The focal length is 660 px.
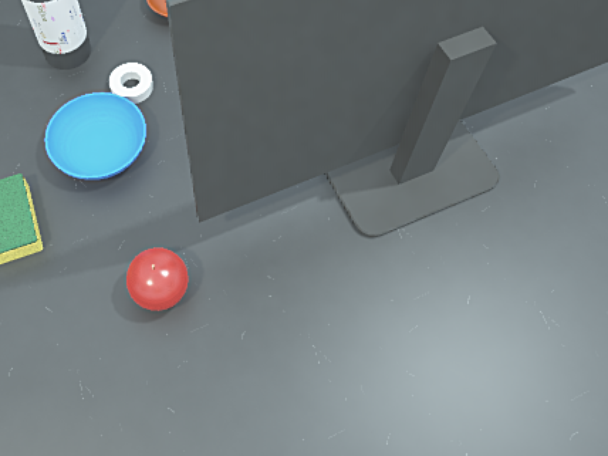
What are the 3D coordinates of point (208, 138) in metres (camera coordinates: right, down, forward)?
(-0.096, -0.090, 0.651)

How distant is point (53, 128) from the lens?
0.903m

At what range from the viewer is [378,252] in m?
0.898

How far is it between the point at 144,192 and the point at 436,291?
0.410 meters

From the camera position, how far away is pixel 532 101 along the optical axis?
101.9 cm

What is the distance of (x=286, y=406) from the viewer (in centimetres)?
80.6

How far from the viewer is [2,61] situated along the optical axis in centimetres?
98.0

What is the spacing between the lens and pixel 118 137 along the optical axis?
93.5cm

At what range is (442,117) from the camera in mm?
800

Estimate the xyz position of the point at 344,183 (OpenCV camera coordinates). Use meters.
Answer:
(0.055, -0.062, 0.925)

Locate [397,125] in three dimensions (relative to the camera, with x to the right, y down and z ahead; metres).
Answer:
(0.114, -0.128, 0.828)

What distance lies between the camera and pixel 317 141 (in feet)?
2.513

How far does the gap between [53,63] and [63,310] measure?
0.398m

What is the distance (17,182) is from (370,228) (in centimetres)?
48.0

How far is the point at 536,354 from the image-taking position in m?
0.859
